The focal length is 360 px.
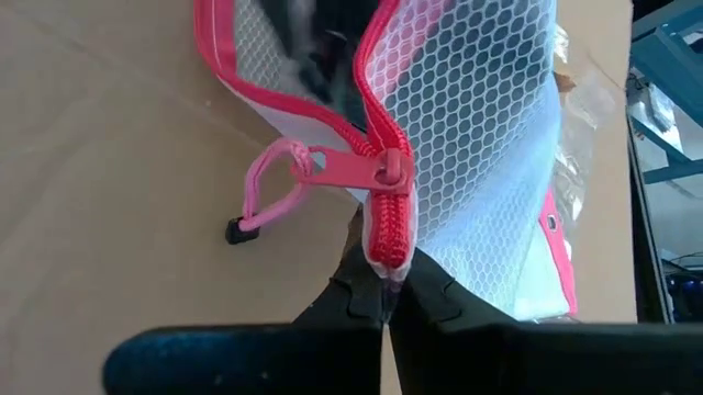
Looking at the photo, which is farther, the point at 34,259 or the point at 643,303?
the point at 643,303

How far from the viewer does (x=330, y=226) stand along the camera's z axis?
0.551ft

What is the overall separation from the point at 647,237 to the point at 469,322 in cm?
37.7

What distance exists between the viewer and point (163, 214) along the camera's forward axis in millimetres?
132

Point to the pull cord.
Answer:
(269, 188)

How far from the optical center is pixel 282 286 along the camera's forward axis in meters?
0.15

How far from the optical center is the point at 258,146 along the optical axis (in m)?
0.16

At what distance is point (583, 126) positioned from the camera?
0.32 metres

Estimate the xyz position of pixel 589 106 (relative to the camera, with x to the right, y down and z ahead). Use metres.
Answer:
(0.229, -0.088, 0.338)

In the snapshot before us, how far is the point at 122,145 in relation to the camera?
130mm

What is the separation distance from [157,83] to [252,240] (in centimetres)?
7.3

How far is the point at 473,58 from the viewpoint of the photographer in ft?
0.38

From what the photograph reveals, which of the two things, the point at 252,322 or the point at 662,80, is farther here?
the point at 662,80

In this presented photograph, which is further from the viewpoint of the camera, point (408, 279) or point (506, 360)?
point (408, 279)

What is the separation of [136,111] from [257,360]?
132 mm

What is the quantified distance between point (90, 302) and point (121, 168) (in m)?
0.05

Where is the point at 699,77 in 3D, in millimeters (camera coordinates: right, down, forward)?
(1048, -366, 1062)

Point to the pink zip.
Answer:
[387,247]

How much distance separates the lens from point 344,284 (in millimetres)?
74
